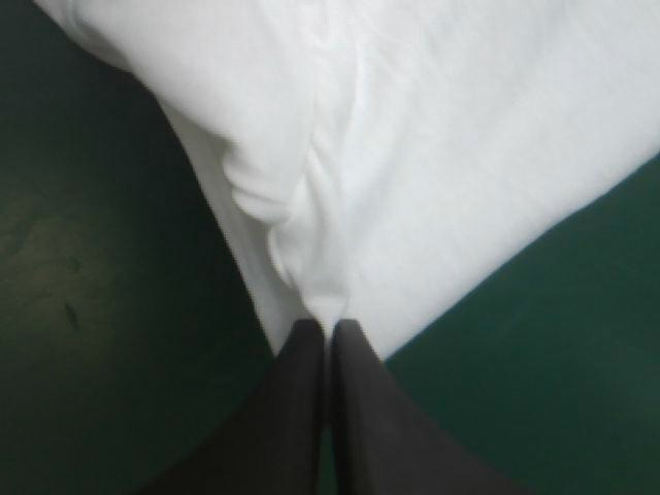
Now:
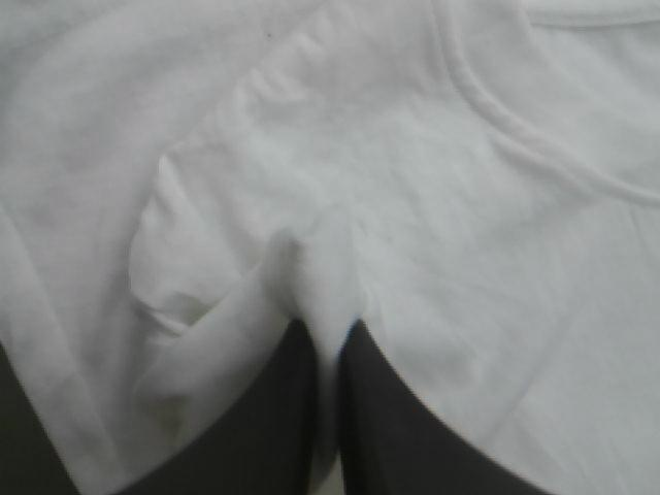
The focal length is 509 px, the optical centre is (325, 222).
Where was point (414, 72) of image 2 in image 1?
out of view
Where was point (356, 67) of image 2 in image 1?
out of view
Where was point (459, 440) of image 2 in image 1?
on the gripper
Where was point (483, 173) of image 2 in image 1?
out of view
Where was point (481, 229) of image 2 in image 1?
out of view
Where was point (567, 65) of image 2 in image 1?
out of view
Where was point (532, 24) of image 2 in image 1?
out of view
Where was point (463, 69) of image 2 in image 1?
out of view
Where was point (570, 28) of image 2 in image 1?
out of view
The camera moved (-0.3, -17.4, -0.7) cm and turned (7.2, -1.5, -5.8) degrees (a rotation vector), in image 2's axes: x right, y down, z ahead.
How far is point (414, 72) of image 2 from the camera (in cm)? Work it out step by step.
Match in image 1: out of view, so can't triangulate
Estimated depth: about 14.1 cm
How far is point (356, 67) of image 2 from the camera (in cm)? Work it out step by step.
Match in image 1: out of view, so can't triangulate
Estimated depth: about 13.9 cm
